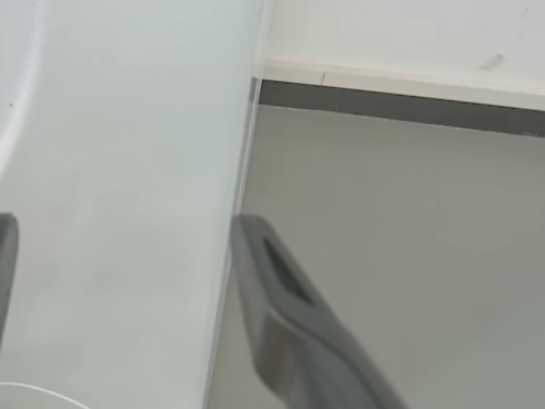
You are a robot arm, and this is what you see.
Please determine how far apart the surface at (391, 57) and the dark baseboard seen at (514, 117) are. (in metres) No need to be exact.

0.19

Who's closer to the camera, the surface at (178, 185) or the dark baseboard seen at (514, 117)?

surface at (178, 185)

How much distance separates the camera from the surface at (291, 189)? (in metres) No need to be exact.

0.75

How far from the camera would you say the surface at (69, 232) is? (in metres) No need to be exact.

0.23

